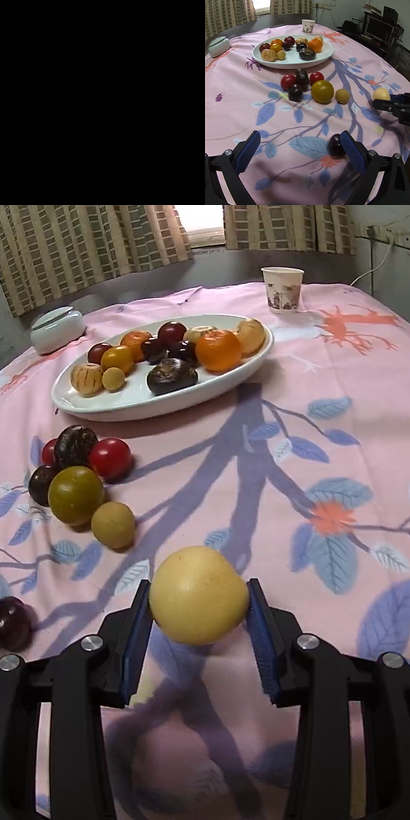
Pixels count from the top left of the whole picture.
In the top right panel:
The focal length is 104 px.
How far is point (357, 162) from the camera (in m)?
0.066
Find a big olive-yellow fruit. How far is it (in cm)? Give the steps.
Position in the image: (322, 90)
Edges: (320, 80), (324, 103)
Size in pixels = sqrt((324 - 320)^2 + (103 - 80)^2) = 23 px
Real size ≈ 4.0 cm
Distance = focal length * real size / size in pixels = 104 * 4.0 / 23 = 18.1 cm
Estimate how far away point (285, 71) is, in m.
0.243
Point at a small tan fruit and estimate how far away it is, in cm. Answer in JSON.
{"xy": [342, 96], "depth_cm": 17.0}
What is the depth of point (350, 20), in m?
1.010
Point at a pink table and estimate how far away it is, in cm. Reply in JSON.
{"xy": [232, 100], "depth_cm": 18.9}
